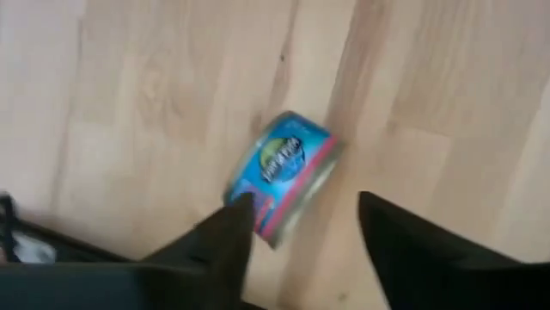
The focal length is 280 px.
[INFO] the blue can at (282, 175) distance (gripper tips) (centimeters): 5
